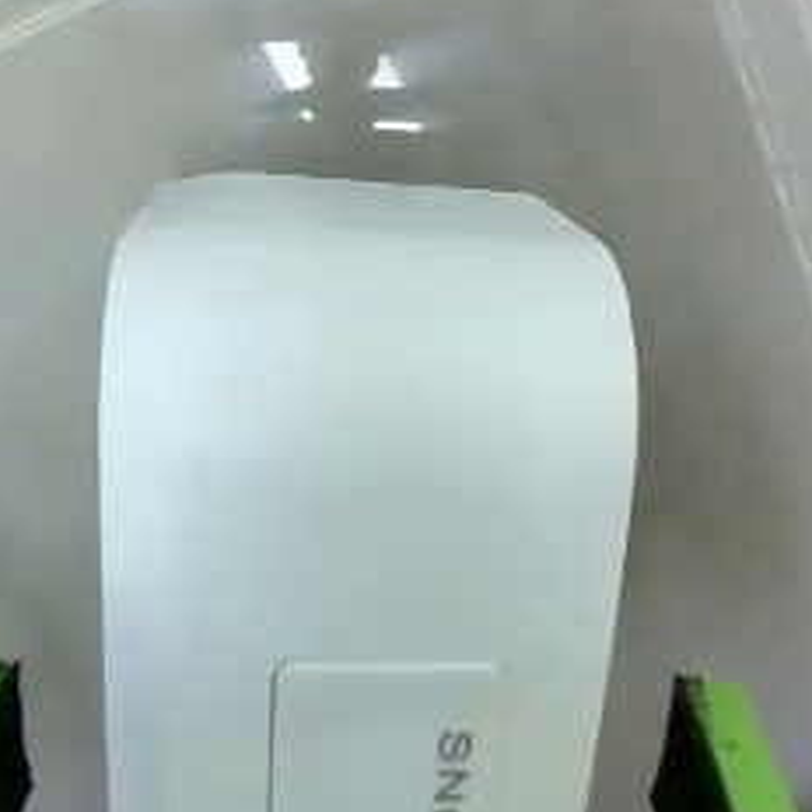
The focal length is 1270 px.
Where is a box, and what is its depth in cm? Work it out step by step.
Pixel: (372, 400)
Endpoints: (103, 647), (610, 647)
Apparent span = 610 - 103 = 507 px
Actual span ≈ 4.1 cm
Distance from the camera = focal length · actual span / apparent span = 1270 · 4.1 / 507 = 10.3 cm
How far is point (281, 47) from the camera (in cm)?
17.2
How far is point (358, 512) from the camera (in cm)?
9.5
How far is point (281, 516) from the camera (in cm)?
9.5
